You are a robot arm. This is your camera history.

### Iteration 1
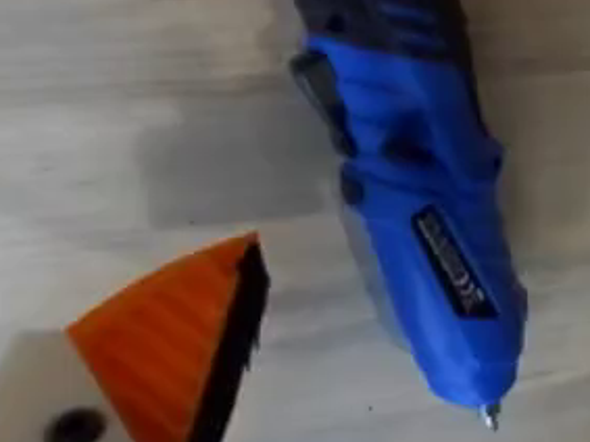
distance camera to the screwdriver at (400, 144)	23.8 cm
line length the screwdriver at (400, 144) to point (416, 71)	2.4 cm
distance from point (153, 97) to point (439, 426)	19.5 cm
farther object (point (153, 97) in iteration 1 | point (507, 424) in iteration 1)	point (507, 424) in iteration 1
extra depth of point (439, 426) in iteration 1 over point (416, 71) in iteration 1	11.9 cm

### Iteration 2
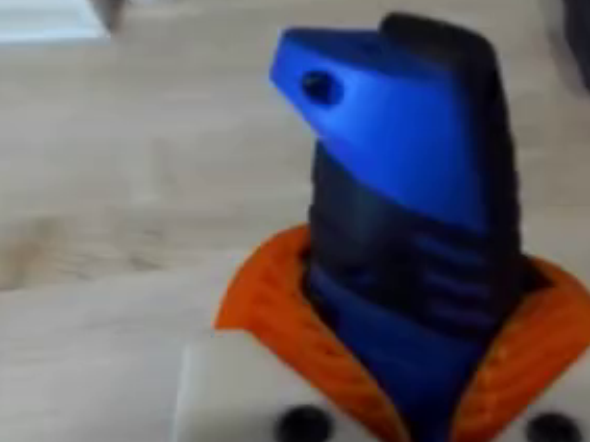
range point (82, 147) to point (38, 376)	15.2 cm

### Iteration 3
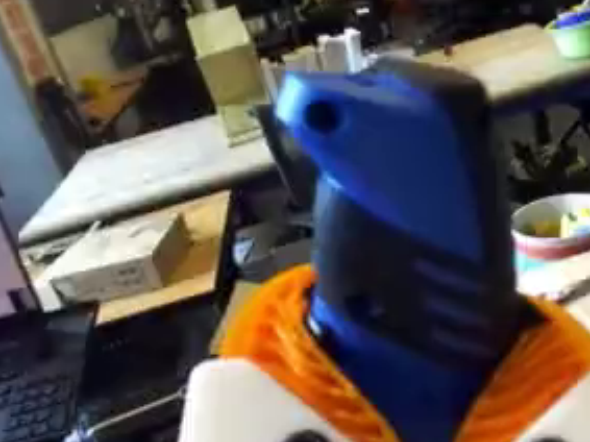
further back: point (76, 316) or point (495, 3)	point (495, 3)
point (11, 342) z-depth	106.1 cm
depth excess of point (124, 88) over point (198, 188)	193.6 cm
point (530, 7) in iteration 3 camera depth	357.3 cm

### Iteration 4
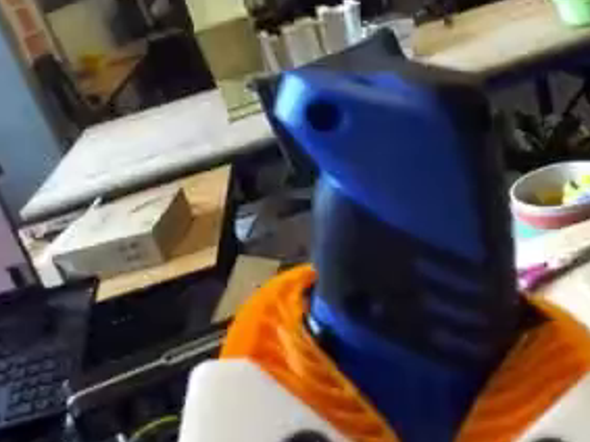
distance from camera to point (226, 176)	175.4 cm
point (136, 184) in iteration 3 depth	206.1 cm
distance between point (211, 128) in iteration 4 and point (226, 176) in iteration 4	39.8 cm
